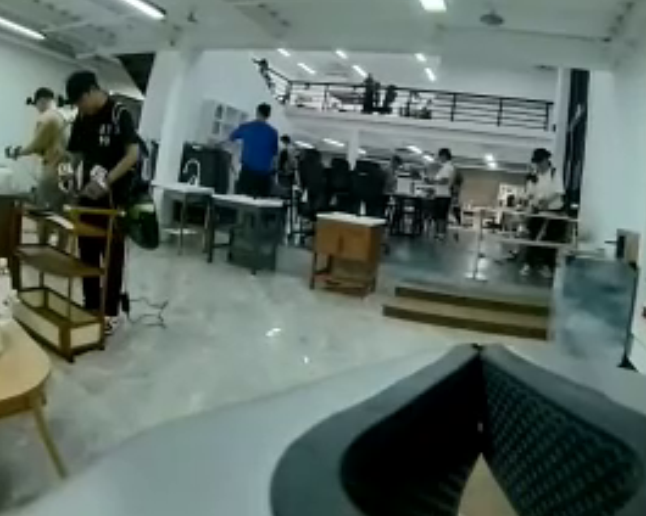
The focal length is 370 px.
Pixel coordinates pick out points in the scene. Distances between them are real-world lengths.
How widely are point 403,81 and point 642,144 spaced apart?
3.218m

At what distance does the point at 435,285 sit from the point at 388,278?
53.8 centimetres

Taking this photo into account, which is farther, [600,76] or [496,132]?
[496,132]

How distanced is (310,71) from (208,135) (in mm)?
1588

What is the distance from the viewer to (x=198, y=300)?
3166mm

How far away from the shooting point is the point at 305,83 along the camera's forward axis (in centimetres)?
458.5

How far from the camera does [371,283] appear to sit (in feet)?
12.338

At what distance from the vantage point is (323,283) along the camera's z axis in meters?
3.894

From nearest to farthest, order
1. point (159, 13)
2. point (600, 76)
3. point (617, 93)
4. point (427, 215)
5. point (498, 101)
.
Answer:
point (617, 93), point (600, 76), point (159, 13), point (498, 101), point (427, 215)

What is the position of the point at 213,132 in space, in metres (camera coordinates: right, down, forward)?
(-1.509, -1.576, 4.922)

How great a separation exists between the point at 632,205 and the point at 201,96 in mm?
5067

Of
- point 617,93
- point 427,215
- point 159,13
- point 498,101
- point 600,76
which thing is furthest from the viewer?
point 427,215

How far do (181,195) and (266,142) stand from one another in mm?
1202

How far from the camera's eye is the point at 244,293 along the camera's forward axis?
350.0 cm

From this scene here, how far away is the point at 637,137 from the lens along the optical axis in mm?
1893

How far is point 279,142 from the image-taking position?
14.821ft

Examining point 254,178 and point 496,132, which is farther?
point 254,178

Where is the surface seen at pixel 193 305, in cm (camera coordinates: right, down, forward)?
(-99.7, 37.7, 306.5)

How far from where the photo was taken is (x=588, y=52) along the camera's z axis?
2463 mm

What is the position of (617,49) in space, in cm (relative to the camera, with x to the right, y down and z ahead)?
(250.9, -180.8, 217.0)

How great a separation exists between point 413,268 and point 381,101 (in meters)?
2.240

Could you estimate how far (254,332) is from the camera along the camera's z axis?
2.706 m

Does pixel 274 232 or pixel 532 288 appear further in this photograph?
pixel 274 232
